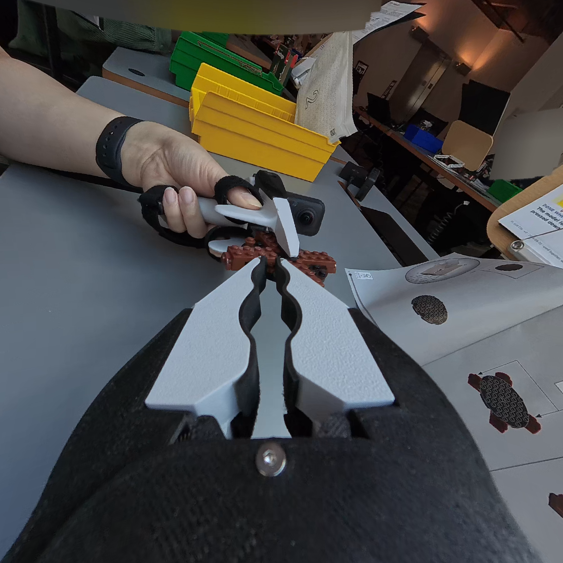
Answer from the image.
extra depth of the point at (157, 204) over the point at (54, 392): 55 millimetres.
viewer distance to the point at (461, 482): 52 millimetres.
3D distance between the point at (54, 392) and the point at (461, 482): 218 millimetres.
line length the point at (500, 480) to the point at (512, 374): 92 millimetres.
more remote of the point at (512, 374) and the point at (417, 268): The point at (417, 268).
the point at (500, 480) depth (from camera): 228 millimetres.
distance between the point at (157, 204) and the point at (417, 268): 369 millimetres.
